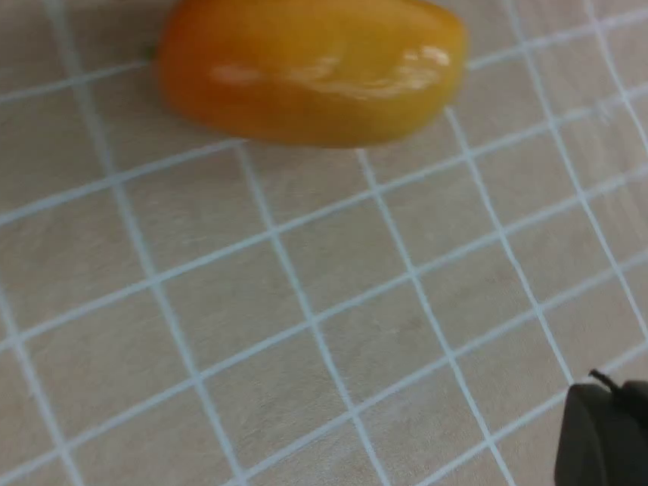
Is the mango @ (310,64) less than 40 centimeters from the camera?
Yes
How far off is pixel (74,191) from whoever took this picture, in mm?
249 millimeters
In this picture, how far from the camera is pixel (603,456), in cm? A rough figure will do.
9 centimeters
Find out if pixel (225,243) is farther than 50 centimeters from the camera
No
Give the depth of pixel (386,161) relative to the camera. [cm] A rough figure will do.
29 centimeters
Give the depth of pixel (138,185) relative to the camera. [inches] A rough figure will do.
10 inches
